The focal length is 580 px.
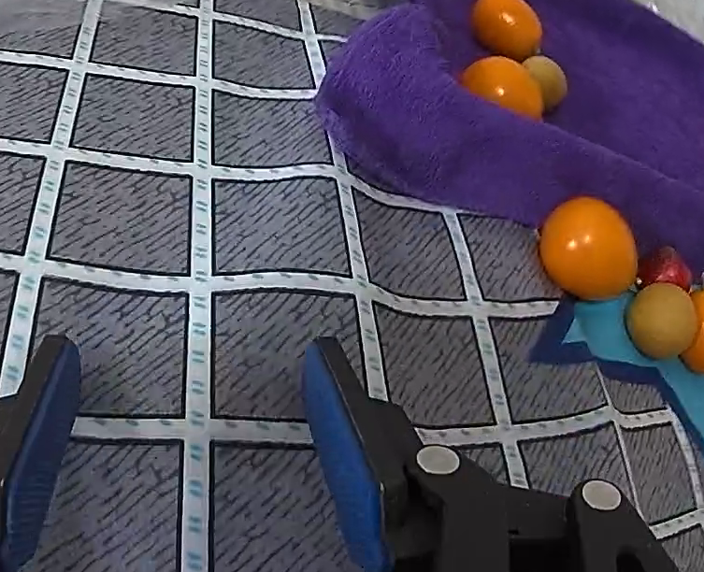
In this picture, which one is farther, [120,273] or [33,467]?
[120,273]

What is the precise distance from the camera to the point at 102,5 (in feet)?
0.577

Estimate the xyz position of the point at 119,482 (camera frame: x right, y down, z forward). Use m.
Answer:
(-0.045, 0.042, 0.108)

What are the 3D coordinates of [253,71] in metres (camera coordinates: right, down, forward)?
(-0.032, -0.074, 0.188)

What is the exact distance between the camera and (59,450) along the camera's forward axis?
89mm

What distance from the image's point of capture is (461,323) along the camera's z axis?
16.6cm

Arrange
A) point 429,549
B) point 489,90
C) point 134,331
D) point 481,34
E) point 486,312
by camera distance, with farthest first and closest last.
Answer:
point 481,34
point 489,90
point 486,312
point 134,331
point 429,549

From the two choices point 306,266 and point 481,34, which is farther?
point 481,34

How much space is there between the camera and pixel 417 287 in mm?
166

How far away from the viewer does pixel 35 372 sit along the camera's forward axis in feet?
0.299

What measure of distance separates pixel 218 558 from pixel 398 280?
3.53 inches

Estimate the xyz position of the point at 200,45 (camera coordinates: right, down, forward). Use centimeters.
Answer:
(-5.1, -8.5, 18.6)

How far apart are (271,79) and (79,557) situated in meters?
0.159

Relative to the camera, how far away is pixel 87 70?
16.2 centimetres

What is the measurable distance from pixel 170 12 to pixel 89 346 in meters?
0.135

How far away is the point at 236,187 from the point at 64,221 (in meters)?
0.049

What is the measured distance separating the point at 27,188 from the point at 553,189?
0.536 feet

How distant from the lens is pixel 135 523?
0.105 meters

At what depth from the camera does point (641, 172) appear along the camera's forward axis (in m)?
0.186

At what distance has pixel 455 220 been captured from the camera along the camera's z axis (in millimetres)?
188

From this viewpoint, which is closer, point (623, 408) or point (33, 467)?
point (33, 467)

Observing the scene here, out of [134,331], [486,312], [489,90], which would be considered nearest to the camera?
[134,331]

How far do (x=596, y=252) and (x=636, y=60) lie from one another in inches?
9.82
